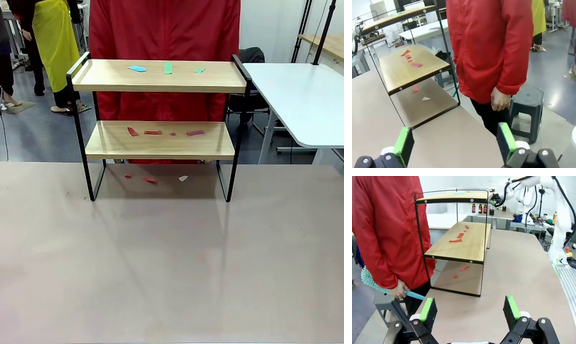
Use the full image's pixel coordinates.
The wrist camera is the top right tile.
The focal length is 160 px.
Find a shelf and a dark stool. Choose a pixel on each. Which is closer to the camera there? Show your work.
Shelf: pixel (401, 73), depth ≈ 50.8 cm
Dark stool: pixel (526, 101), depth ≈ 107.5 cm
Compare the depths: 50.8 < 107.5
Closer: shelf
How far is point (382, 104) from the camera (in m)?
0.681
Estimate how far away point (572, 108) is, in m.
1.288
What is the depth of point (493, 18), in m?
0.530
